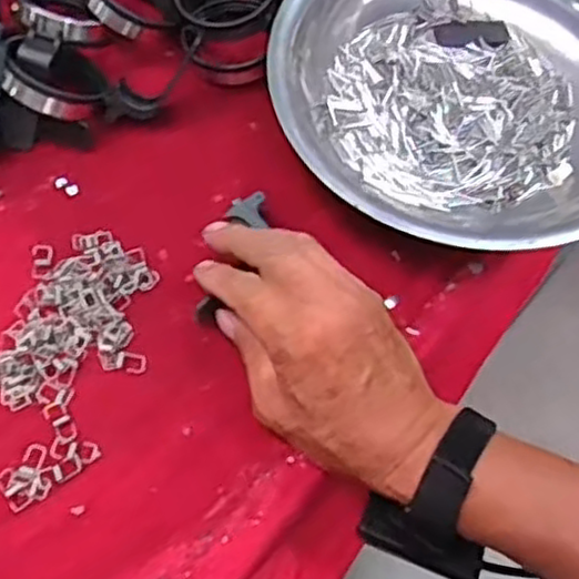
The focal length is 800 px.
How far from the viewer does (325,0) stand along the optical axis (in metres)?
0.490

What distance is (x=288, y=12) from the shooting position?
49.3 cm

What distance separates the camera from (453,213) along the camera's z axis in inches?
18.93

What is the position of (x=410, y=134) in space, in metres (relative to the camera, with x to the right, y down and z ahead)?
(0.077, -0.098, 0.498)

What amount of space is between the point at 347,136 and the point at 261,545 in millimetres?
244

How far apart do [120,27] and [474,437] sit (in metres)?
0.342

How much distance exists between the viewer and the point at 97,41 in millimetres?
527

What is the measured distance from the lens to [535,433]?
3.384 ft

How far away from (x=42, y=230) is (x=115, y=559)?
7.91 inches

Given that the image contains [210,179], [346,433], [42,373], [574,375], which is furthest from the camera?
[574,375]

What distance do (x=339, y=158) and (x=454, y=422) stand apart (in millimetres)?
176

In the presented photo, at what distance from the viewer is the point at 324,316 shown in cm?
39.3

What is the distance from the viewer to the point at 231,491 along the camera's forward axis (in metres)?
0.430

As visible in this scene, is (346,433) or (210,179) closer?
(346,433)

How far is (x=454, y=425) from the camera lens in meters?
0.413

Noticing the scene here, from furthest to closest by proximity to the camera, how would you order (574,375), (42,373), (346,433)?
(574,375) → (42,373) → (346,433)

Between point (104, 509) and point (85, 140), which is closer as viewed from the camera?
point (104, 509)

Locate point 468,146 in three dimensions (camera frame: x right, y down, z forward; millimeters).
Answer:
(112, -89, 494)

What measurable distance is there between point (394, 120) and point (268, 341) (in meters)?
0.185

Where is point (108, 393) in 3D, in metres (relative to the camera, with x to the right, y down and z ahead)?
(-0.100, 0.057, 0.450)

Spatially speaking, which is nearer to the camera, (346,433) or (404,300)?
(346,433)

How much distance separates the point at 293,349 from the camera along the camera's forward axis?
392 mm

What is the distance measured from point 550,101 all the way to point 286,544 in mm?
312
